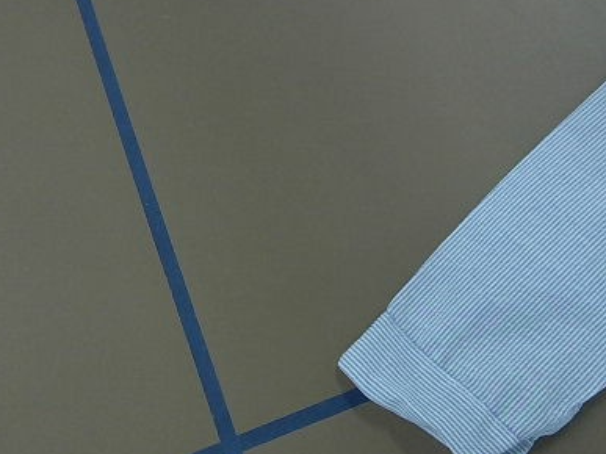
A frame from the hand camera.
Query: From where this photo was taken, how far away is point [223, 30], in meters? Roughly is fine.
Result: It's about 0.52 m away.
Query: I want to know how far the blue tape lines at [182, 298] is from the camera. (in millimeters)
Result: 454 mm, roughly.
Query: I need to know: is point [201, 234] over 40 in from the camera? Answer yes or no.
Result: No
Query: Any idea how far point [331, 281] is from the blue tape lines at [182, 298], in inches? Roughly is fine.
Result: Estimated: 4 in.
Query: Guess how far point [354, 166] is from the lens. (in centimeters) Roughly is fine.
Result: Roughly 47 cm.
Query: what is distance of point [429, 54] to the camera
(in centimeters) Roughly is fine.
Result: About 50 cm from the camera.
